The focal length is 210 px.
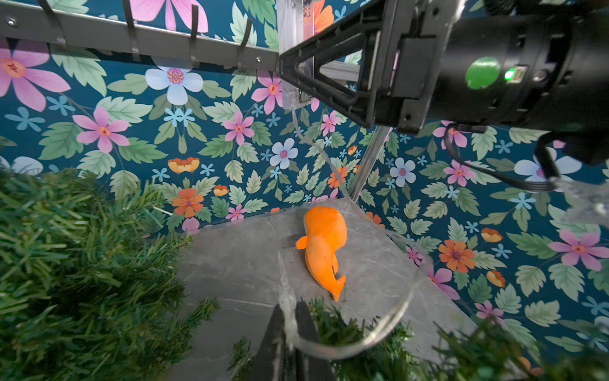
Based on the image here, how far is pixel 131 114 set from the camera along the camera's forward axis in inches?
13.99

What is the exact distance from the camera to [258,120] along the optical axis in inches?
19.08

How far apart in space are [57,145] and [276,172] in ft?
1.39

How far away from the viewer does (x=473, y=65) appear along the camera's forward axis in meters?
0.13

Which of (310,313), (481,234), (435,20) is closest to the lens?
(310,313)

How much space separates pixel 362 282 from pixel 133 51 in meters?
0.62

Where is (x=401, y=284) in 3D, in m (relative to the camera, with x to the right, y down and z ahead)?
(0.257, 0.235, 0.579)

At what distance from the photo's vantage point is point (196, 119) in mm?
414

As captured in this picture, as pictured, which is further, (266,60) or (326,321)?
(266,60)

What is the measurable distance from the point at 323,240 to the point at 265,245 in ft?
0.51

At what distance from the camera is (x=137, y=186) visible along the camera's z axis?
1.398ft

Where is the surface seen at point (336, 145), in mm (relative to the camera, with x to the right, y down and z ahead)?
(97, -130, 674)

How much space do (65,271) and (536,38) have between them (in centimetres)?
31.7

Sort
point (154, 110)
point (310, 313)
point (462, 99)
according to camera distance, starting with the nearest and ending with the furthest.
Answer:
point (310, 313) < point (462, 99) < point (154, 110)

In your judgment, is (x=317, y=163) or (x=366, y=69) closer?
(x=366, y=69)

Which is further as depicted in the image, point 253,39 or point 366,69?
point 253,39

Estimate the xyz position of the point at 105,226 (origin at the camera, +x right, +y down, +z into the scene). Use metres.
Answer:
(-0.149, 0.025, 0.153)

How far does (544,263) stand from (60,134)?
37.10 inches

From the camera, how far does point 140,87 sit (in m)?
0.34

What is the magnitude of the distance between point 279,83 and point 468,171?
511 mm

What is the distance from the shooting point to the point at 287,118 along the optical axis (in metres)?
0.52

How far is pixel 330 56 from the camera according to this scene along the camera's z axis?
0.508 feet

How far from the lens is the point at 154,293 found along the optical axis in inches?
7.47
